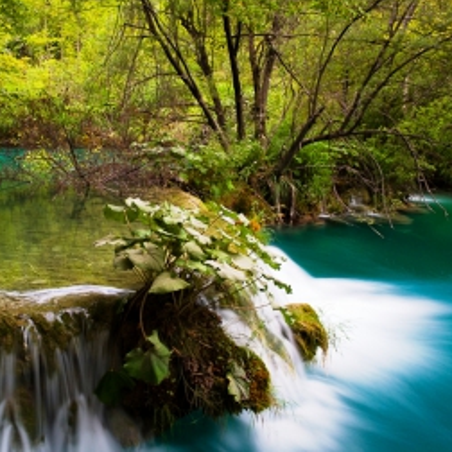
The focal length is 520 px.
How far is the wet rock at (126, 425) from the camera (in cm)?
376.0
